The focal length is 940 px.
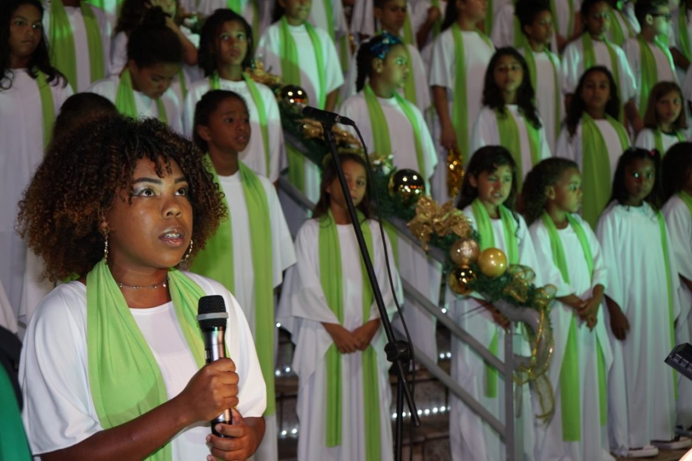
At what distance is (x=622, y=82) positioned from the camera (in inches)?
344

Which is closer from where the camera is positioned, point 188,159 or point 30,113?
point 188,159

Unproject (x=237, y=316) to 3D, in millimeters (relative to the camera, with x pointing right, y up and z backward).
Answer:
(-286, -228, -2484)

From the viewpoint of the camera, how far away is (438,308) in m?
5.39

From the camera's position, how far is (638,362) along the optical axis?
6.51 meters

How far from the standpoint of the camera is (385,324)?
2934 mm

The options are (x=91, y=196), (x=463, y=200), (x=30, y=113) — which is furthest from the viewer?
(x=463, y=200)

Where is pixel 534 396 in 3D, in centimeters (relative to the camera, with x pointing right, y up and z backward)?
(108, -95, -541)

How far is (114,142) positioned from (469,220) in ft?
10.8

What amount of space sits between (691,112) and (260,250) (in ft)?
19.0

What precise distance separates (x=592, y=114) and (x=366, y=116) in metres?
2.30

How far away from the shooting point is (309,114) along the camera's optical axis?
3.06 meters

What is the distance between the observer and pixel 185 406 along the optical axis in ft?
7.01

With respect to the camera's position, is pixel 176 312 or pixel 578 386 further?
pixel 578 386

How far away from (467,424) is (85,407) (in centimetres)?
352

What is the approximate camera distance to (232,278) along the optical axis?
477 cm

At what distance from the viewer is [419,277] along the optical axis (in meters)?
6.11

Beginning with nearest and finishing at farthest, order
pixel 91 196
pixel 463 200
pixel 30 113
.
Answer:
1. pixel 91 196
2. pixel 30 113
3. pixel 463 200

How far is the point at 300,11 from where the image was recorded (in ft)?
22.5

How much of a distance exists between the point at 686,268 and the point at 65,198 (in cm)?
550

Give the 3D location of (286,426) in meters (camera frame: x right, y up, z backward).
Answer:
(-0.33, -1.10, -5.31)

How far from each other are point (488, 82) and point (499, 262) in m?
2.38

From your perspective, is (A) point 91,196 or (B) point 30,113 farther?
(B) point 30,113
